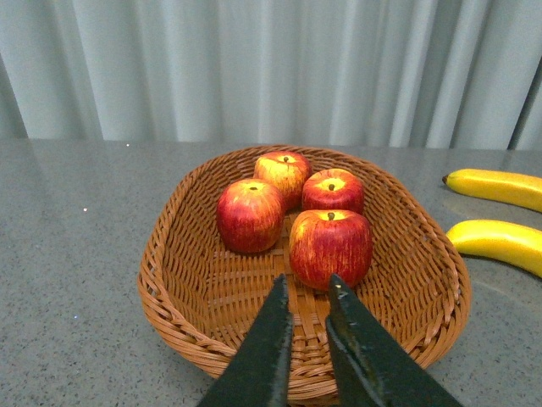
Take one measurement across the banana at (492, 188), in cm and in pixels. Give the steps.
Actual size ≈ 4.0 cm
Endpoints: (490, 199), (497, 171)
Size in pixels = √((497 − 490)² + (199 − 171)²) = 29 px
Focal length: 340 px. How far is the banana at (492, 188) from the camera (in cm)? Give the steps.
Distance from the camera = focal length × actual size ÷ size in pixels = 340 × 4.0 ÷ 29 = 46.9 cm
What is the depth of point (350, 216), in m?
0.272
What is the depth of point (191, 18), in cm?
57.4
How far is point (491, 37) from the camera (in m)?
0.590
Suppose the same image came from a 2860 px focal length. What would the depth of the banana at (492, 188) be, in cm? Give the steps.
Distance from the camera = focal length × actual size ÷ size in pixels = 2860 × 4.0 ÷ 29 = 394.5 cm
